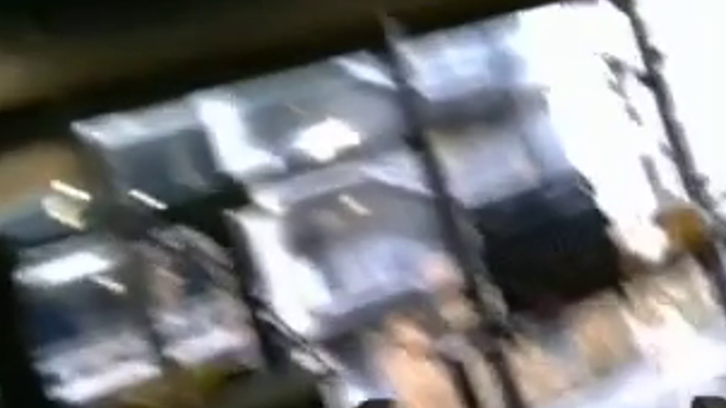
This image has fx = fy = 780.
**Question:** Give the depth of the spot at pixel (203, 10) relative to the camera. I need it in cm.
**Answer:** 312.2 cm

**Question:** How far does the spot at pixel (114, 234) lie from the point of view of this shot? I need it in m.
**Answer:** 2.878 m

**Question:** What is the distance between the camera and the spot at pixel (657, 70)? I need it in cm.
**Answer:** 360.7 cm

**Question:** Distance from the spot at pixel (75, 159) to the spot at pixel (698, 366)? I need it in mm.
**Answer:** 2793 mm

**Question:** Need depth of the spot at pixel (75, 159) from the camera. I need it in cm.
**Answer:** 294.4 cm

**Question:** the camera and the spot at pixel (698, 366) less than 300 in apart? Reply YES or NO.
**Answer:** YES

